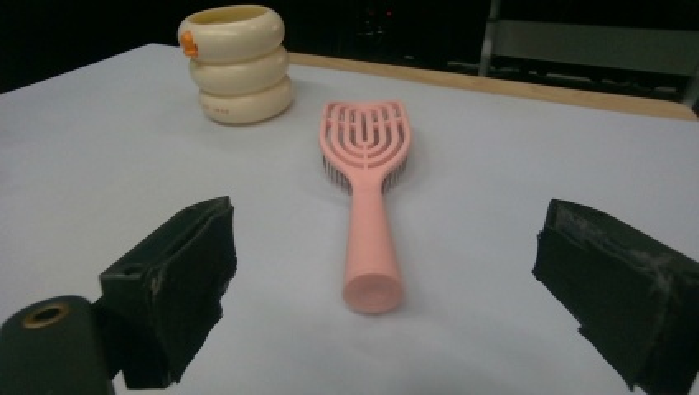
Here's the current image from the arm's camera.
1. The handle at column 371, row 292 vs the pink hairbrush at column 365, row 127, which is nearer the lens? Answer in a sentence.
For the handle at column 371, row 292 versus the pink hairbrush at column 365, row 127, closer to the camera is the handle.
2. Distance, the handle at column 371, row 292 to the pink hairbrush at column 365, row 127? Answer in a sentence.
The pink hairbrush at column 365, row 127 lies at a distance from the handle at column 371, row 292 of about 16 cm.
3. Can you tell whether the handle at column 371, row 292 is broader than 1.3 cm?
Yes.
